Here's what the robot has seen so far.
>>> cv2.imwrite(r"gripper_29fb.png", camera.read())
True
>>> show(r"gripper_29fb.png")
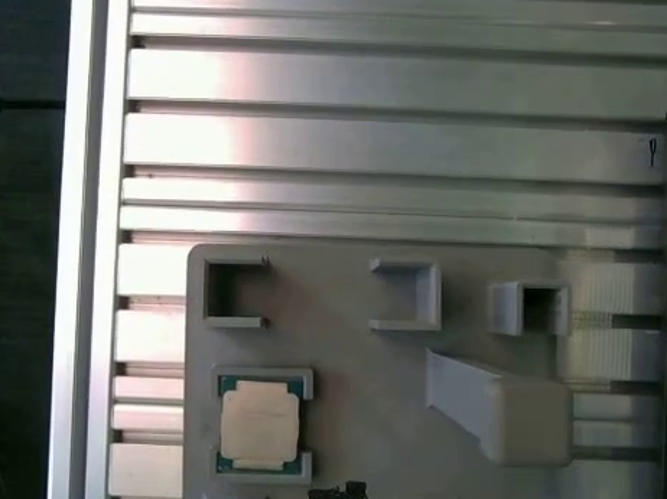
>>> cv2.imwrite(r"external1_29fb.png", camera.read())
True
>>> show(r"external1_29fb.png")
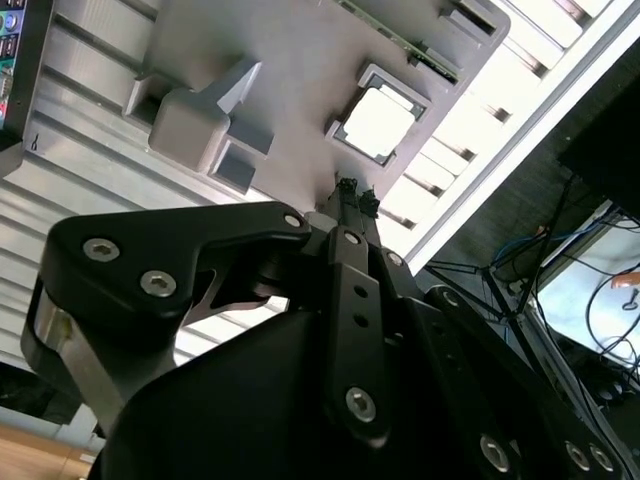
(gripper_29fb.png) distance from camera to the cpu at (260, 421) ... 31.3 cm
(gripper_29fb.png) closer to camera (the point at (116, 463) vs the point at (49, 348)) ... The point at (116, 463)
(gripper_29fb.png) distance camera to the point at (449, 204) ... 35.2 cm
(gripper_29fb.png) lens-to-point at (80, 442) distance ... 33.1 cm
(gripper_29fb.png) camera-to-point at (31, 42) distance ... 123.8 cm
